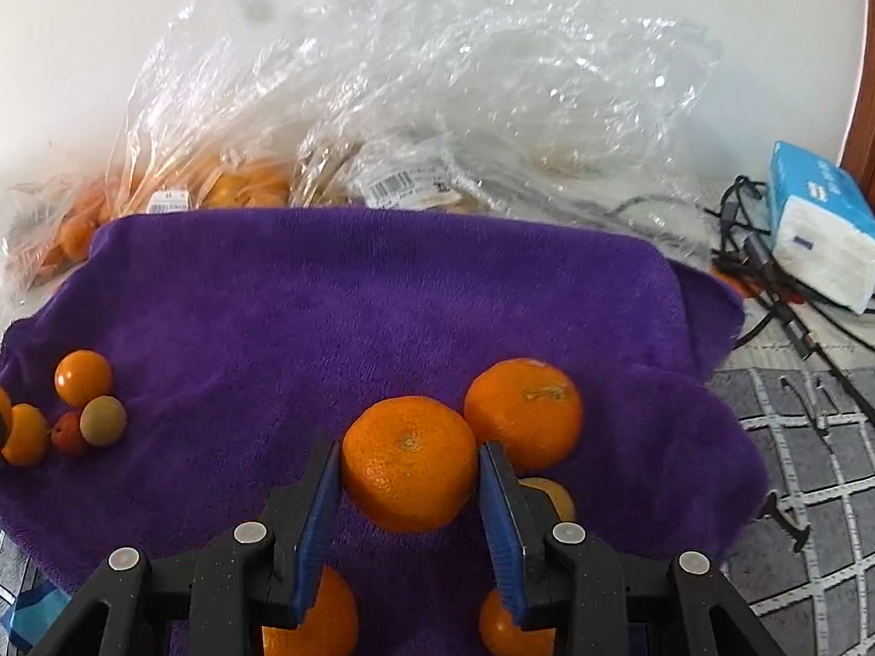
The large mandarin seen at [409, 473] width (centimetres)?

3.5cm

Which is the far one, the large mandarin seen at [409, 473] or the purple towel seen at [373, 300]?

the purple towel

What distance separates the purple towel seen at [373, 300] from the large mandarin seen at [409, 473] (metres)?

0.119m

